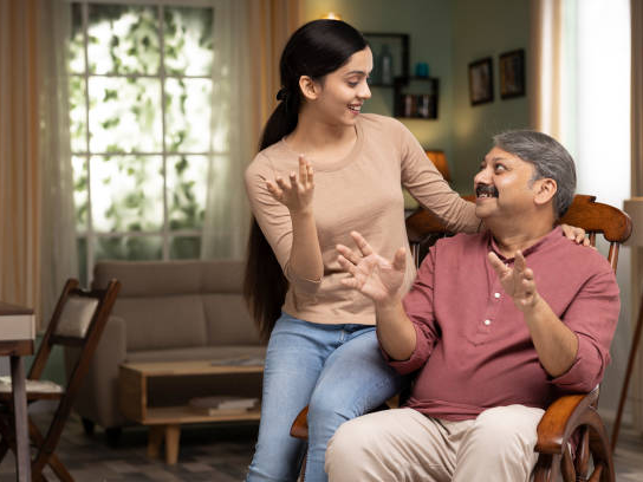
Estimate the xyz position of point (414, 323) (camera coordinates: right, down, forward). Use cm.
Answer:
(20, 18, 233)

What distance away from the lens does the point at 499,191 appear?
2.32 metres

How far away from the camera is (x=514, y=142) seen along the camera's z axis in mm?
2361

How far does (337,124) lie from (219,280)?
377 centimetres

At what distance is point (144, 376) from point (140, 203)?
92.1 inches

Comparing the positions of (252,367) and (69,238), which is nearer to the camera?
(252,367)

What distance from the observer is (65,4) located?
262 inches

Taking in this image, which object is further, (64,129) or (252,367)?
(64,129)

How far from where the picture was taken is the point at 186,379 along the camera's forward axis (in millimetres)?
5342

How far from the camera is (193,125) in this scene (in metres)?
7.02

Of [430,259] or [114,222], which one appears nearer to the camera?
[430,259]

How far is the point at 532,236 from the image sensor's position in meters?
2.36

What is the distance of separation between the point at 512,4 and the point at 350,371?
5.02 meters

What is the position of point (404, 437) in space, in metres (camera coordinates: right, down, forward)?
(0.17, 0.39, 2.15)

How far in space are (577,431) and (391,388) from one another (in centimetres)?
40

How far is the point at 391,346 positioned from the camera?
2213mm

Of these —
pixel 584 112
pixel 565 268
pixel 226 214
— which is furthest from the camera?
pixel 226 214

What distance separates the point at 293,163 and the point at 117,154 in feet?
15.1

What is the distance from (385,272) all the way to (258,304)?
0.58 meters

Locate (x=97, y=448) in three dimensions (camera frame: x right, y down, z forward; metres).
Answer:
(-1.09, 1.01, 5.19)

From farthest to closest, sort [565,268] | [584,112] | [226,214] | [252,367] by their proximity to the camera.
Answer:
[226,214] → [584,112] → [252,367] → [565,268]

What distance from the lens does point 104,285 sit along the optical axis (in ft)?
19.1

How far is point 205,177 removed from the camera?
7052 mm
